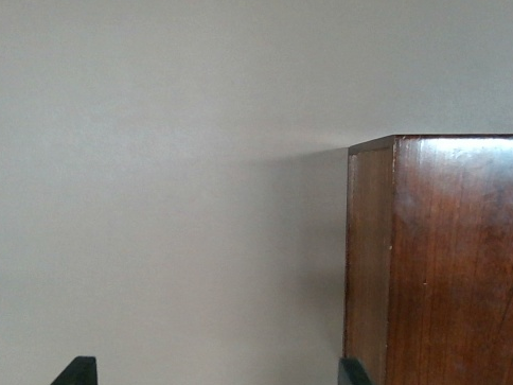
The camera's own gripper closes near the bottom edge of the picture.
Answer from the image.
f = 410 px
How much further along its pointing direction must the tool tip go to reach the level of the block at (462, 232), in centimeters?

Roughly 25.3 cm.

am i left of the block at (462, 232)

Yep.

